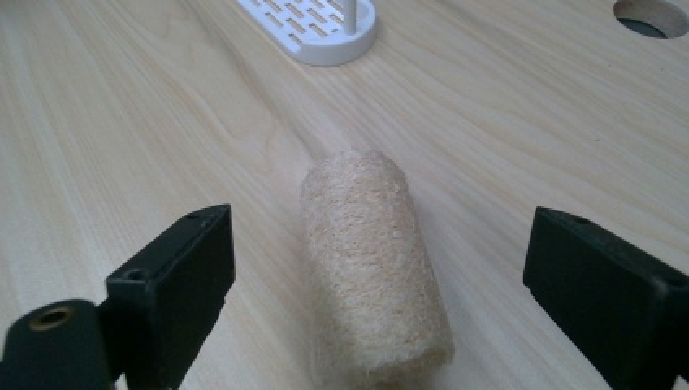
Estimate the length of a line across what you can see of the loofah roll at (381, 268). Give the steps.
True size ≈ 4.2 cm
Edge pixels: (314, 275), (430, 264)
Apparent size = √((430 − 314)² + (275 − 264)²) = 117 px
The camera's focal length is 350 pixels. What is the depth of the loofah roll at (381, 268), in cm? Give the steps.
Depth = focal length × true size / apparent size = 350 × 4.2 / 117 = 12.6 cm
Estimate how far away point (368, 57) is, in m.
0.24
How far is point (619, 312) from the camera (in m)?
0.07
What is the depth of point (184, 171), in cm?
19.4
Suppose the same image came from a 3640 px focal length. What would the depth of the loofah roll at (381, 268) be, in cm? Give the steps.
Depth = focal length × true size / apparent size = 3640 × 4.2 / 117 = 130.7 cm
